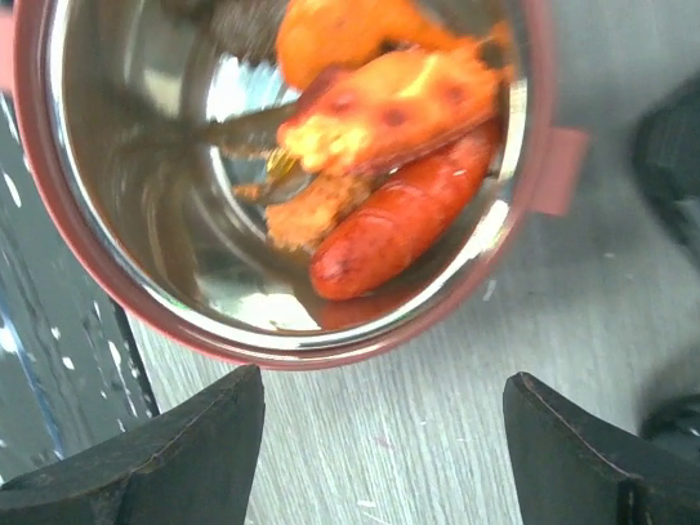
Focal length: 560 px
How far ahead, along the approach direction, is the bowl at x=116, y=71 from the gripper fingers?
=> Approximately 9.1 centimetres.
Looking at the image, is the bowl at x=116, y=71 situated on the gripper's left or right?
=> Left.
